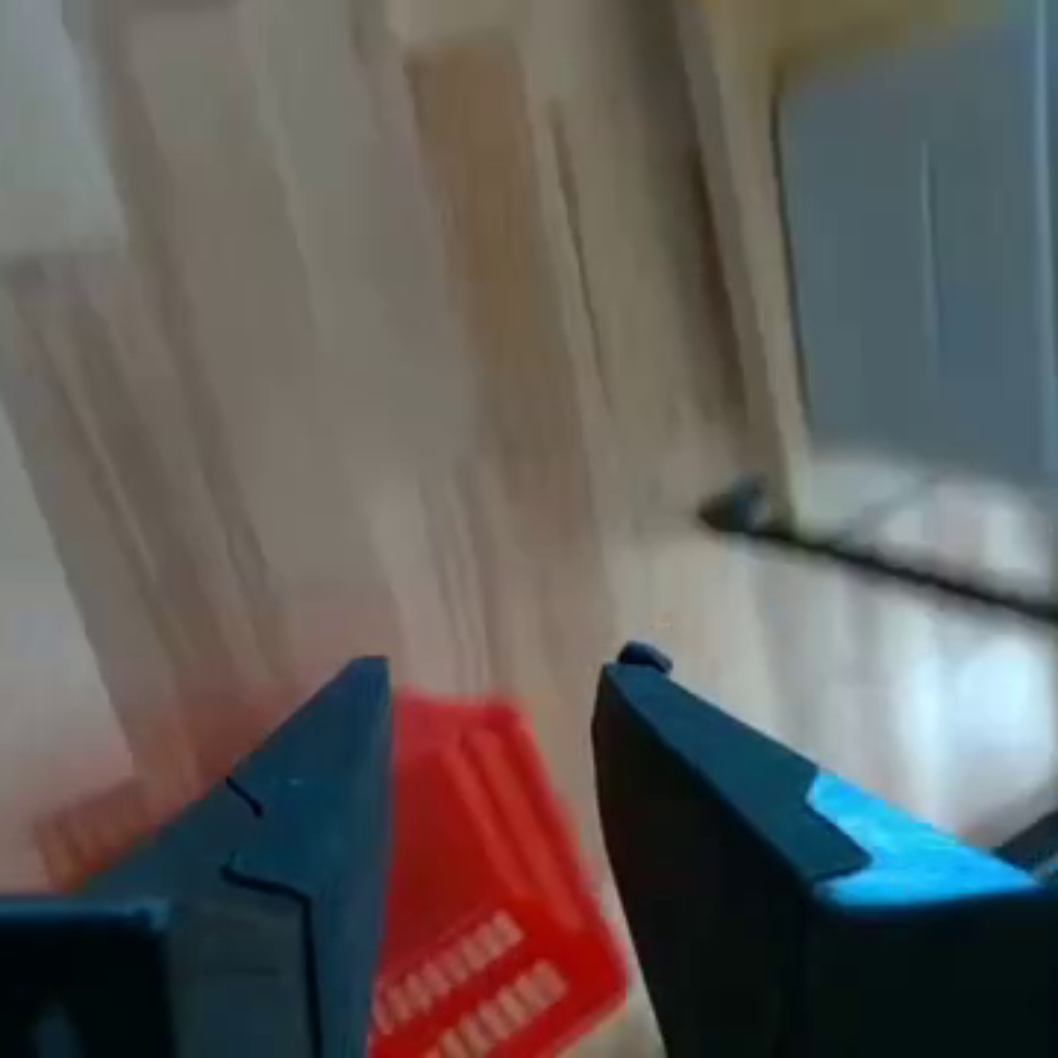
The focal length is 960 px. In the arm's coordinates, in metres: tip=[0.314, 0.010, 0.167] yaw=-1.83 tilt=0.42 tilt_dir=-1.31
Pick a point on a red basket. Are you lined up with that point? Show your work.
Red basket: at (498, 983)
Going straight down, the gripper lands at: (219, 507)
Offset right in the image ≈ 0.078 m
Offset up in the image ≈ -0.150 m
Image right, in the arm's axes = (cos(yaw), sin(yaw)) = (cos(-1.83), sin(-1.83)) = (-0.256, -0.967)
Image up, in the arm's axes = (-sin(yaw), cos(yaw)) = (0.967, -0.256)
Move = offset right × image right + offset up × image up = 0.078 × (-0.256, -0.967) + (-0.150) × (0.967, -0.256) = (-0.165, -0.037) m
New position = tip + move = (0.314, 0.010) + (-0.165, -0.037) = (0.149, -0.027) m
Distance to move = √((-0.165)² + (-0.037)²) = 0.169 m
Lined up (within 0.02 m)? 0.169 ≥ 0.02, so no
